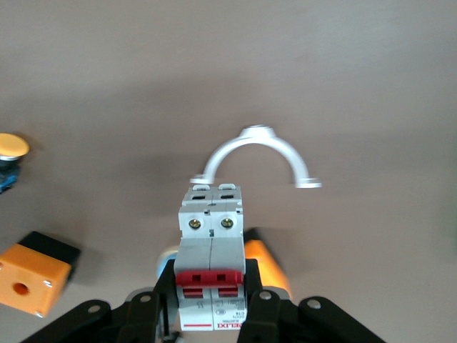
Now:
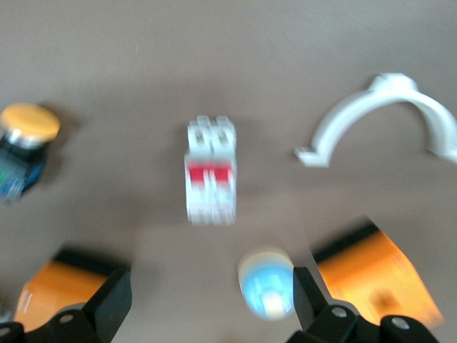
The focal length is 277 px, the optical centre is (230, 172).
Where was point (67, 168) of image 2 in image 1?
[33, 178]
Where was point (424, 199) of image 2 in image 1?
[293, 216]
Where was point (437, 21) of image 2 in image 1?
[283, 94]
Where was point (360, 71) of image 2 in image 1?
[234, 123]
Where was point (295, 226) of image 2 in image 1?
hidden
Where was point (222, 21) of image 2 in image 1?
[136, 87]
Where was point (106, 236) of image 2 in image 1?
[61, 228]
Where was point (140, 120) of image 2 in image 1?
[83, 148]
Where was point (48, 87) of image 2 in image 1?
[21, 123]
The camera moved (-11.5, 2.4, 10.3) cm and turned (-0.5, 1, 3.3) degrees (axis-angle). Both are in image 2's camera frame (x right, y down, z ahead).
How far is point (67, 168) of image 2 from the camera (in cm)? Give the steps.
Match in image 1: (33, 178)
Lens distortion: small
Corrected for the turn = (33, 178) rotated by (0.5, -1, -3.3) degrees = (26, 187)
Disparity in x = 26 − 67 = -41 px
Pixels from centre = 26 − 230 = -204 px
Depth = (focal length × move right − pixels from centre × move ahead) ÷ disparity = (277 × (-11.5) − (-204) × 10.3) ÷ (-41) = (-3185.5 − (-2101.2)) ÷ (-41) = -1084.3 ÷ (-41) = 26.4 cm
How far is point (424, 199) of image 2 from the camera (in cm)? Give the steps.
Match in image 1: (293, 216)
Lens distortion: small
Corrected for the turn = (293, 216) rotated by (0.5, -1, -3.3) degrees = (290, 210)
Disparity in x = 290 − 424 = -134 px
Pixels from centre = 290 − 230 = 60 px
Depth = (focal length × move right − pixels from centre × move ahead) ÷ disparity = (277 × (-11.5) − 60 × 10.3) ÷ (-134) = (-3185.5 − 618) ÷ (-134) = -3803.5 ÷ (-134) = 28.4 cm
